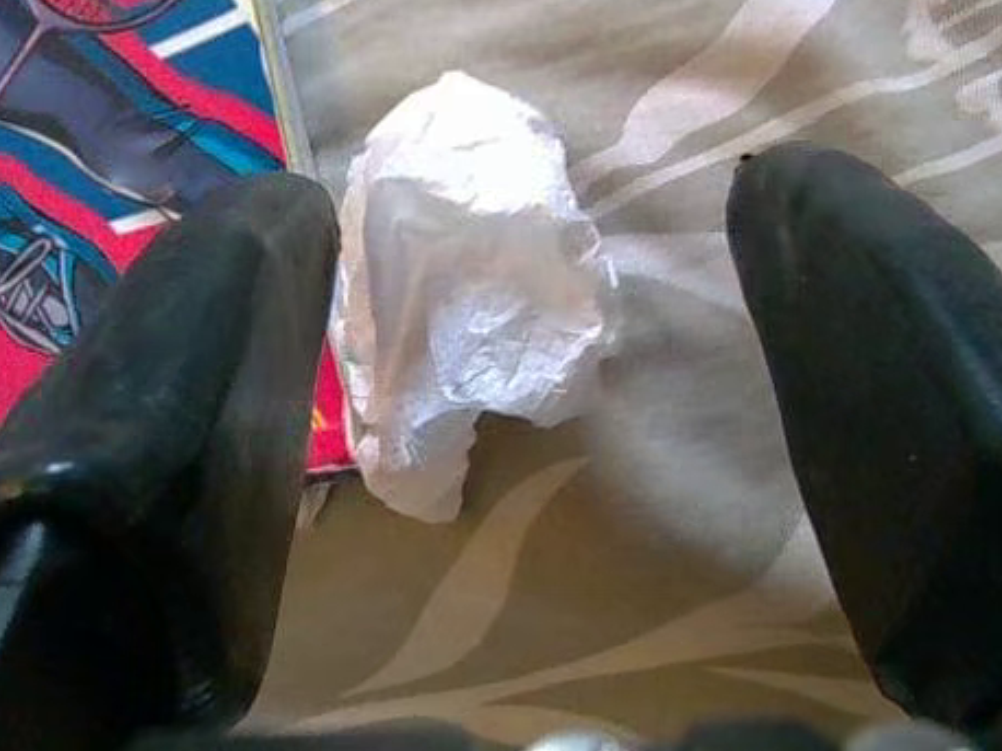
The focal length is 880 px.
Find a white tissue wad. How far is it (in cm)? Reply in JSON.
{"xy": [475, 276], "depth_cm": 10.2}
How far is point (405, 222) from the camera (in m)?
0.102
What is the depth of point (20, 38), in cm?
13.5
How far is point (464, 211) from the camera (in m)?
0.098
